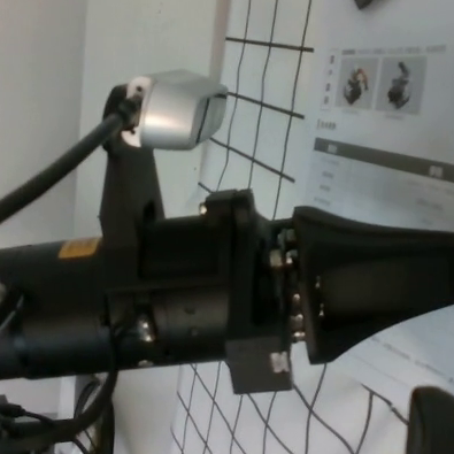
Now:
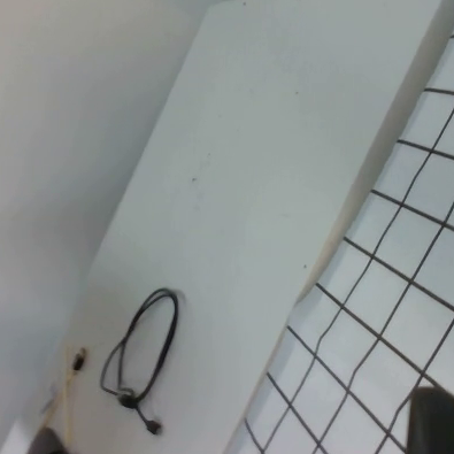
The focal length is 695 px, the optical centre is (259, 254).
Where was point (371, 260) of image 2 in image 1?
[228, 150]
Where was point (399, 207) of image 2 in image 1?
[235, 98]
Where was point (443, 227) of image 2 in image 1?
[261, 106]
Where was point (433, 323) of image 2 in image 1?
[270, 188]
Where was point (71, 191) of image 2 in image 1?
[42, 158]
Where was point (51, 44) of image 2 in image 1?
out of view
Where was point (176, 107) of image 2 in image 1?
[90, 53]
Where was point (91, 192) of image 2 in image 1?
[60, 153]
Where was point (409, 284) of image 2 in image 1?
[252, 162]
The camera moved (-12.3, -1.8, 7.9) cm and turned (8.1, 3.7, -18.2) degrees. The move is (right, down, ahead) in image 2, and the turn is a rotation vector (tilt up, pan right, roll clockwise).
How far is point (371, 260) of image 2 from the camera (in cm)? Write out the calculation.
Same point in image 1: (228, 150)
Lens distortion: small
Without the rotation = (228, 150) rotated by (-8.1, -3.7, 18.2) degrees = (203, 236)
Parallax in x = 203 - 371 = -168 px
Pixels from centre = 203 - 259 = -56 px
Depth = (focal length * move right - pixels from centre * move ahead) / parallax = (695 * (-12.3) - (-56) * 7.9) / (-168) = (-8548.5 - (-442.4)) / (-168) = -8106.1 / (-168) = 48.3 cm
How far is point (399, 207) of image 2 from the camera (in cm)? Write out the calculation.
Same point in image 1: (235, 98)
Lens distortion: small
Without the rotation = (235, 98) rotated by (-8.1, -3.7, 18.2) degrees = (225, 190)
Parallax in x = 225 - 399 = -174 px
Pixels from centre = 225 - 259 = -34 px
Depth = (focal length * move right - pixels from centre * move ahead) / parallax = (695 * (-12.3) - (-34) * 7.9) / (-174) = (-8548.5 - (-268.6)) / (-174) = -8279.9 / (-174) = 47.6 cm
